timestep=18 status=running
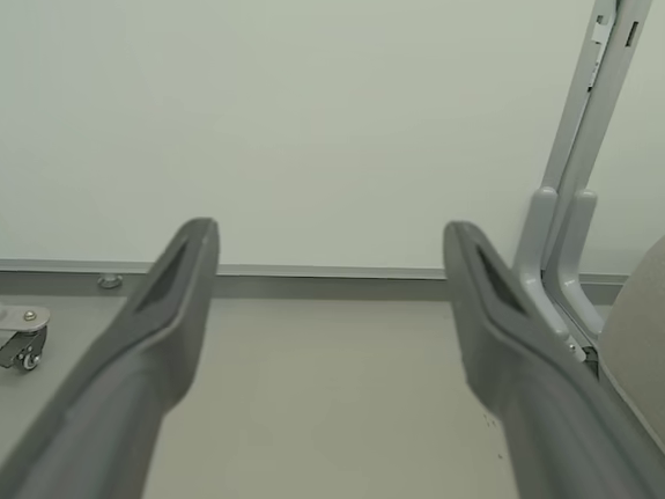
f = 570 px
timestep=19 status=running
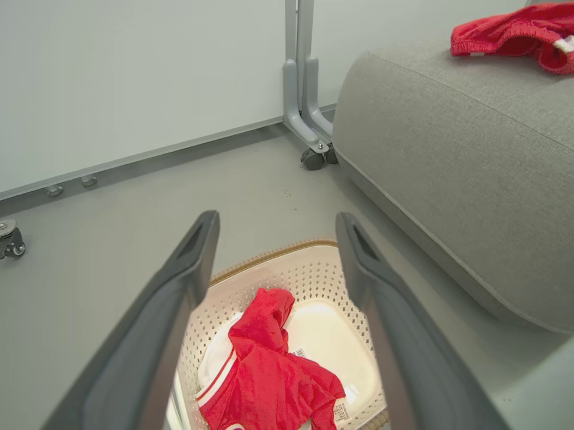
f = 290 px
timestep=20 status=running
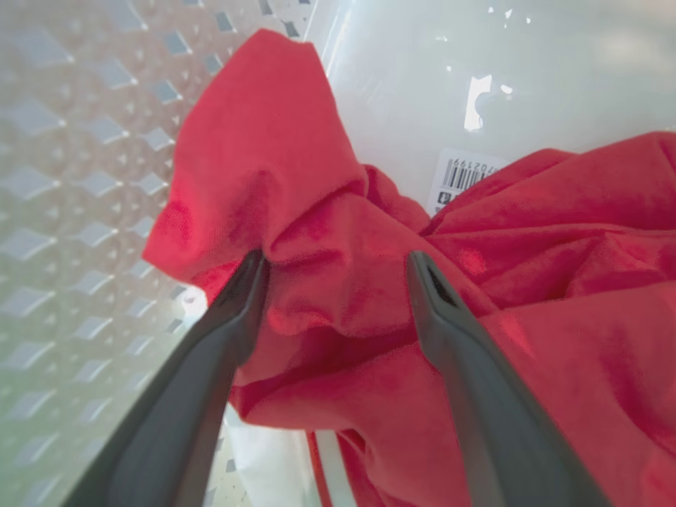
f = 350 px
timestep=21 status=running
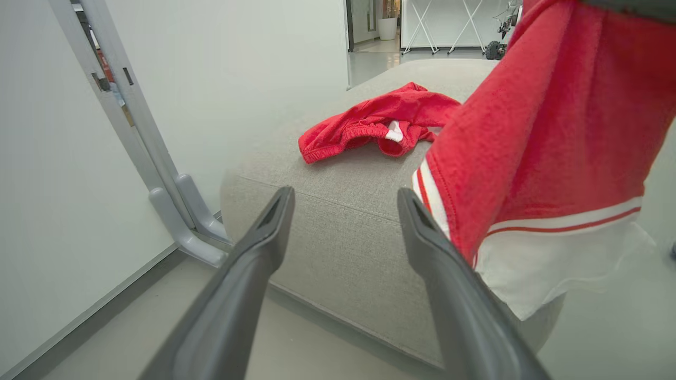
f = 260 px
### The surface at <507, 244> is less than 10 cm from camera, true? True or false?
False

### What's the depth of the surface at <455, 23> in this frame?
325.7 cm

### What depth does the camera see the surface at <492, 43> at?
282.7 cm

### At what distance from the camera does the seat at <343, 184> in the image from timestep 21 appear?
36.1 cm

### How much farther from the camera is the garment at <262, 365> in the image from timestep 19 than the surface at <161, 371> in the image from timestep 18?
32.1 cm

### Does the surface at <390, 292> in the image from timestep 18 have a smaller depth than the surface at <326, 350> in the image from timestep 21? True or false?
False

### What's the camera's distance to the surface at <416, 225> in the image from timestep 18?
89.2 cm

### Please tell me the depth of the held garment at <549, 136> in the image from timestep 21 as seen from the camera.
16.3 cm

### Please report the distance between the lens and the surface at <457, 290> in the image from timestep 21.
6.7 cm

